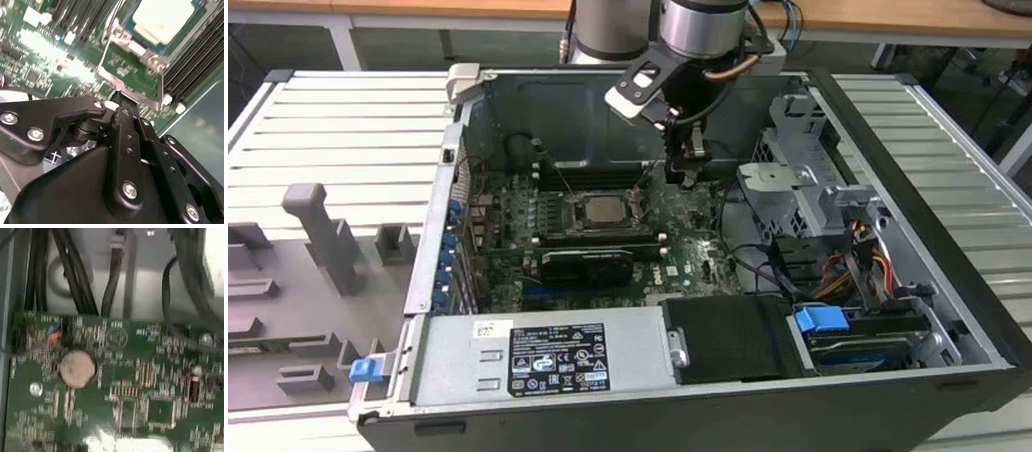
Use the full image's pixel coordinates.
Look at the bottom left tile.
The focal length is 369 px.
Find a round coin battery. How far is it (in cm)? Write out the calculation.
Position in the image: (76, 368)
Edges: (64, 381), (91, 354)
Size in the image = sqrt((91 - 64)**2 + (381 - 354)**2) = 38 px
Actual size ~ 2.2 cm
Distance from the camera = focal length * actual size / size in the image = 369 * 2.2 / 38 = 21.4 cm
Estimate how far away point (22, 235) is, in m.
0.215
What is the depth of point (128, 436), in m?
0.210
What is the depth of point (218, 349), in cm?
20.8
